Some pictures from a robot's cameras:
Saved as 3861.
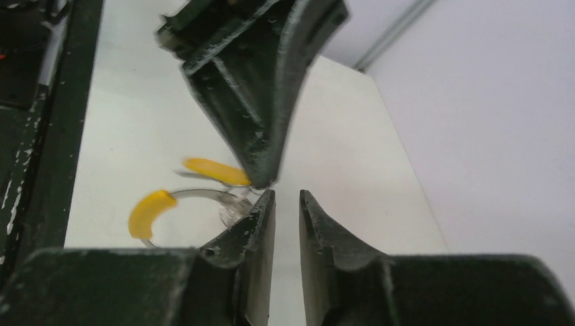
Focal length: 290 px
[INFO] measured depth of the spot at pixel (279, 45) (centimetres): 16.3
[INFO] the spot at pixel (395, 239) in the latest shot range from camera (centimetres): 56.9
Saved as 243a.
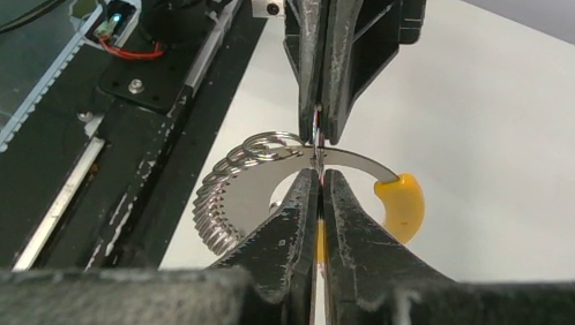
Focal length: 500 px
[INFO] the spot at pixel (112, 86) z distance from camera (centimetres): 47.8
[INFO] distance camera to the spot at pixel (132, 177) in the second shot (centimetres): 44.8
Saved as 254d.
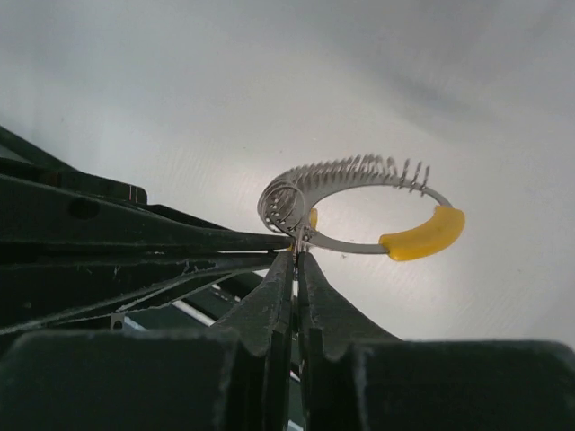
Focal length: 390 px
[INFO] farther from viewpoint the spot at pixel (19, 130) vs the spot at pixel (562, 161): spot at pixel (19, 130)
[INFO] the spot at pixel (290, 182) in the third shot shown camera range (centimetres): 18.2
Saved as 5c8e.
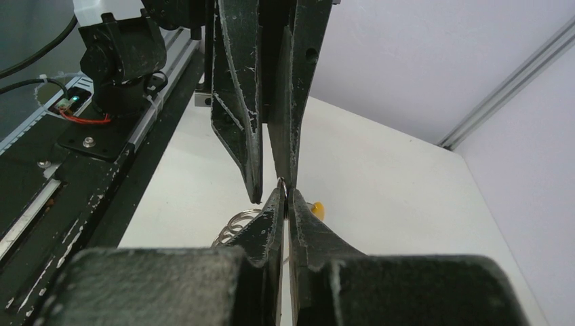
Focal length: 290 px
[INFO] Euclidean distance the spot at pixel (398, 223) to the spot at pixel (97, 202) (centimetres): 46.7
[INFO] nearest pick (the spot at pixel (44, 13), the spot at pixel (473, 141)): spot at pixel (44, 13)
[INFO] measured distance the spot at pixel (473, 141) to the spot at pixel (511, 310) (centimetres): 88.2
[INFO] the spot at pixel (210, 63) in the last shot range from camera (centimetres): 19.1
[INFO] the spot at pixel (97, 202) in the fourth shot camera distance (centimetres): 34.3
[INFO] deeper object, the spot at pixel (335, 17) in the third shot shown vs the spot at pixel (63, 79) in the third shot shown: spot at pixel (63, 79) in the third shot shown
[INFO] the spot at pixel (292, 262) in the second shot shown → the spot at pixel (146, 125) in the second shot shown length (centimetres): 41.4
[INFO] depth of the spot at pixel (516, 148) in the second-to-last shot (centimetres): 29.8
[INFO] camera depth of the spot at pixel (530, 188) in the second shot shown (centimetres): 53.5
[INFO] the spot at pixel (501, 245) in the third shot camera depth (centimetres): 32.4
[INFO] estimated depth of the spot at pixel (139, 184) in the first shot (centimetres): 35.3
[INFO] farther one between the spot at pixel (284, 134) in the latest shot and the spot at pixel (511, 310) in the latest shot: spot at pixel (284, 134) in the latest shot
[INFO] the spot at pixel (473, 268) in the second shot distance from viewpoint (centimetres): 47.4
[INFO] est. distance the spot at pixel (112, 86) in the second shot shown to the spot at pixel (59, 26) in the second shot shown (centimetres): 9.4
